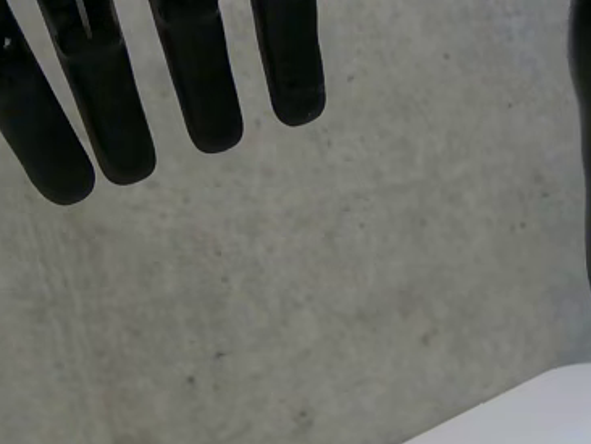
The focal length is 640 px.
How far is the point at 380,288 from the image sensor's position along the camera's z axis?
765mm

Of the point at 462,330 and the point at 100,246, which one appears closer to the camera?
the point at 100,246

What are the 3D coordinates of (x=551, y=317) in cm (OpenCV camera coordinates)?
(37.2, 13.9, 92.1)

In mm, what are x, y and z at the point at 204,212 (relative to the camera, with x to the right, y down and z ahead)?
(-95, -9, 662)

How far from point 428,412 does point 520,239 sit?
0.299 m

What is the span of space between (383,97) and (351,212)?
0.542ft

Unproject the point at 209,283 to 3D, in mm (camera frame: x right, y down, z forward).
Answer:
(-89, 64, 649)

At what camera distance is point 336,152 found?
76.9 cm

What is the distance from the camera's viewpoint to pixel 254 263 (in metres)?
0.682

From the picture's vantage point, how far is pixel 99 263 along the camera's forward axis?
594mm

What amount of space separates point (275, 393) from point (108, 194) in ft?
0.879

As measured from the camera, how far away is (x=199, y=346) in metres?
0.631

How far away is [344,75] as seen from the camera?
0.798m

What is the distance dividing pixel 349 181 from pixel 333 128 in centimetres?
6.7

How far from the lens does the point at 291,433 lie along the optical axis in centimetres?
66.6

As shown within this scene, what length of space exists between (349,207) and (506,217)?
27.3cm

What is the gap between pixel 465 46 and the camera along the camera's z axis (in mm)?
925

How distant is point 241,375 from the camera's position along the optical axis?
0.648 meters

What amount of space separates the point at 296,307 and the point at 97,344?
0.221 m

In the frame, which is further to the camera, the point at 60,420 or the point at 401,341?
the point at 401,341

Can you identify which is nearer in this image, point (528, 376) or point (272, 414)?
point (272, 414)
